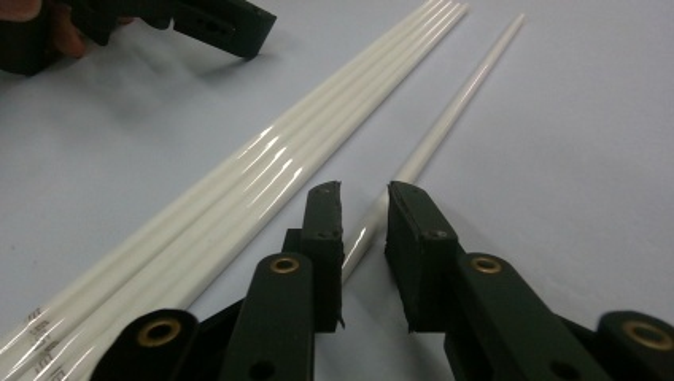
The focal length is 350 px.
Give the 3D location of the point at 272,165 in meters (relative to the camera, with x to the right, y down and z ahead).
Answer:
(-0.024, -0.009, 0.131)

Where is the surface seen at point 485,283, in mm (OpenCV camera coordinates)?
(27, 17, 62)

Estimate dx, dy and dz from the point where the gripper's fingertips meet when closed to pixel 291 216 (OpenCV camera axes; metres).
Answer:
(-0.024, 0.003, 0.009)

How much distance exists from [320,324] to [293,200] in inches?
2.23

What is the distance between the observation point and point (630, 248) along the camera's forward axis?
0.100 meters

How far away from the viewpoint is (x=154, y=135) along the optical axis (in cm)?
15.2

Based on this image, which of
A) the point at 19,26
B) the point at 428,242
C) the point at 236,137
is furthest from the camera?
the point at 19,26

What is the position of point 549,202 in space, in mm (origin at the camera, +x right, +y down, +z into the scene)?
(69, 4, 111)

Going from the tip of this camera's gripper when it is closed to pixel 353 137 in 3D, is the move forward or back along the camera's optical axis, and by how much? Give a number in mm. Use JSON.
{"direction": "forward", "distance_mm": 23}

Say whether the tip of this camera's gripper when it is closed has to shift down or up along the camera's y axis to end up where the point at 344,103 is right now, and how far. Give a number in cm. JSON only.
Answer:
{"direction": "up", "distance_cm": 4.2}

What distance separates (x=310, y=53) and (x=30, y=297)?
148 millimetres

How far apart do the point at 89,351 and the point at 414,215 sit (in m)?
0.098

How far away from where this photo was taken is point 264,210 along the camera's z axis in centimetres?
12.2

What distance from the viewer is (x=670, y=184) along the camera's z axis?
0.109 metres

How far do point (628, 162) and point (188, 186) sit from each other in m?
0.156

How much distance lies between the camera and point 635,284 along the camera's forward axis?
0.312 feet

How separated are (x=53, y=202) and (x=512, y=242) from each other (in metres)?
0.173

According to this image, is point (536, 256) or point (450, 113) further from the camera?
point (450, 113)

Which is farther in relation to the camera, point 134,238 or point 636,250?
point 134,238

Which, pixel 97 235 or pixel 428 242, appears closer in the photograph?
pixel 428 242

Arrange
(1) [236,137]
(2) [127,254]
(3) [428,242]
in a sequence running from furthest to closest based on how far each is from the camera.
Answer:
1. (1) [236,137]
2. (2) [127,254]
3. (3) [428,242]

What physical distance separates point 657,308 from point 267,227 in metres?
0.114

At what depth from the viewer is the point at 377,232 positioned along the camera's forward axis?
0.343ft

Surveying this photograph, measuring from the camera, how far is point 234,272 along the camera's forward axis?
11.3 cm

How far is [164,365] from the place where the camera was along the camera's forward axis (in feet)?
0.161

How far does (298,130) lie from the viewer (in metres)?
0.139

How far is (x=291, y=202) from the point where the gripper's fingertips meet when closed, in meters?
0.027
